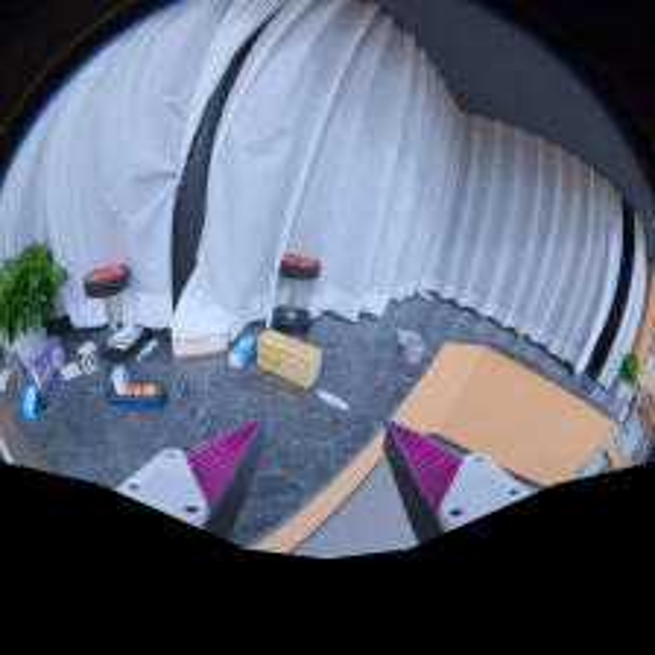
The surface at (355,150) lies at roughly 72.4 centimetres from the camera.
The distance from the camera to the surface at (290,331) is 93.8 centimetres.
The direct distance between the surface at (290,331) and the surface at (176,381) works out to 45.6 centimetres.
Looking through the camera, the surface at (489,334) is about 141.4 centimetres away.
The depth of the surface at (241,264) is 68.0 centimetres.
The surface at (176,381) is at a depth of 59.9 centimetres.
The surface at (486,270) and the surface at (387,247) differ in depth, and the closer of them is the surface at (387,247).
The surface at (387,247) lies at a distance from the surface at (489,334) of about 94.8 centimetres.
